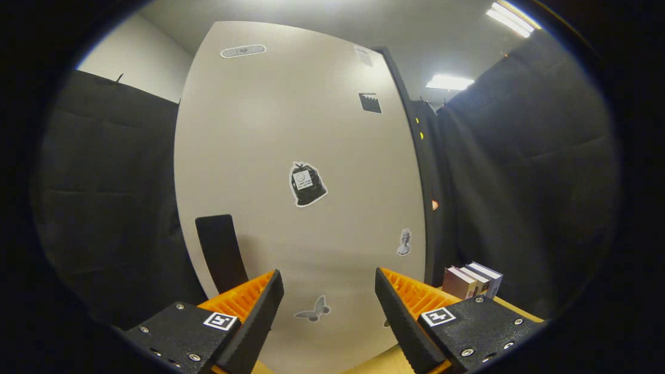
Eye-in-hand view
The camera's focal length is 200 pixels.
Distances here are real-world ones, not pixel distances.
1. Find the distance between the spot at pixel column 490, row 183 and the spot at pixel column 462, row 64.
198.3cm
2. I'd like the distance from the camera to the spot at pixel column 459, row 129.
117.6cm
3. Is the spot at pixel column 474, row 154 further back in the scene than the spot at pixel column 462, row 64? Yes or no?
no
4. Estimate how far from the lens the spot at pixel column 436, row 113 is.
148.6cm
